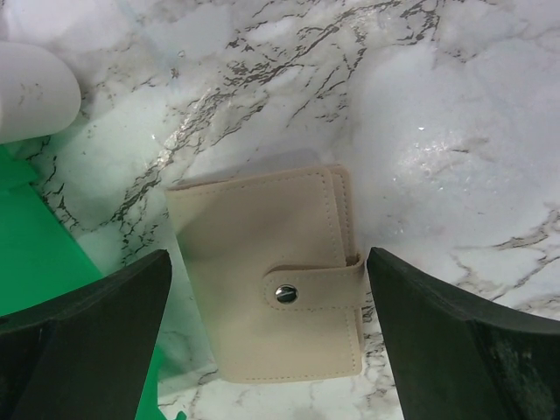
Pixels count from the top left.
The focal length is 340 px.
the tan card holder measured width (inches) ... 3.0
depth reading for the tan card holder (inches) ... 5.8
